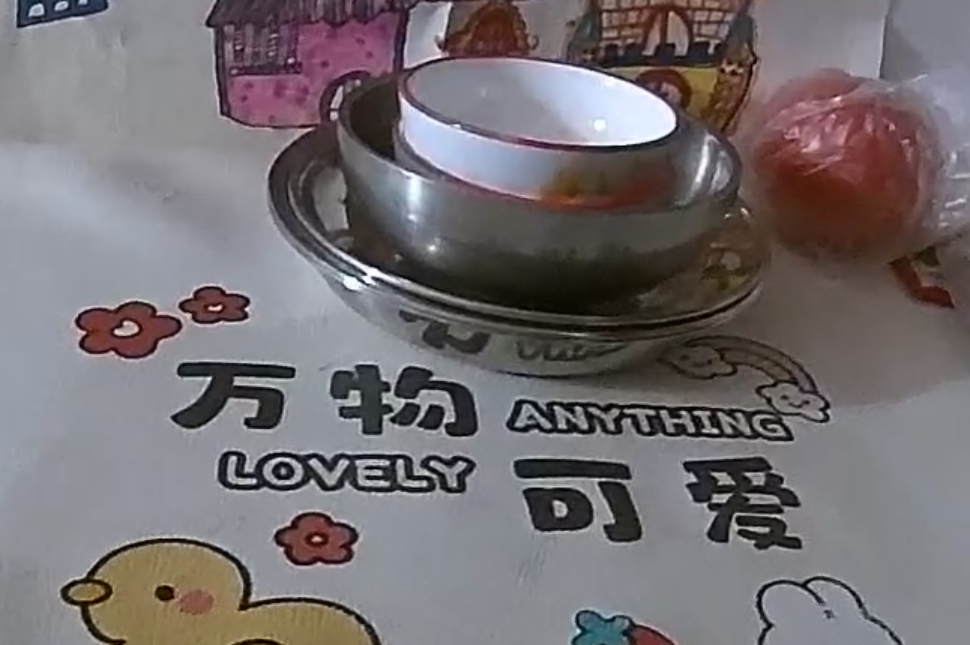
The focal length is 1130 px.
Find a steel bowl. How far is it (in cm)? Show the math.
Location: (464, 237)
Opposite edges: (346, 178), (716, 229)
Apparent size = √((716 − 346)² + (229 − 178)²) = 373 px
True size ≈ 10.7 cm
Distance from the camera = focal length × true size / apparent size = 1130 × 10.7 / 373 = 32.4 cm
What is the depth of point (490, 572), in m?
0.267
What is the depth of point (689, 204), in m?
0.304
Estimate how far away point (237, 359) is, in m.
0.324
